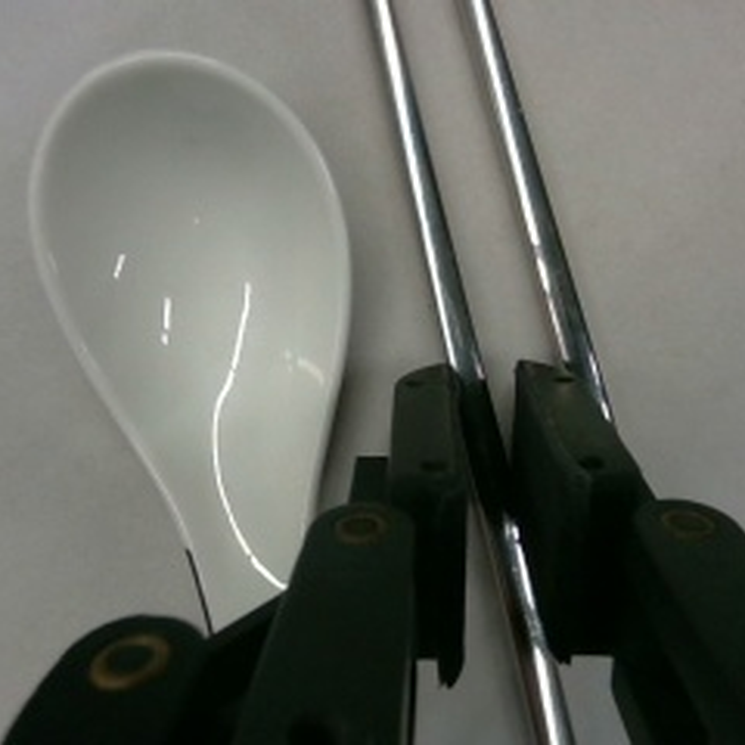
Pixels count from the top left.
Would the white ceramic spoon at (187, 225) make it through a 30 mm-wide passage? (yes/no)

no

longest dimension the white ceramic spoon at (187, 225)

close to 66 mm

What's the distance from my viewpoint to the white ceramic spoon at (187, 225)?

It's 100 mm away.

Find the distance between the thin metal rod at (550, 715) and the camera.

I'd say 111 mm.

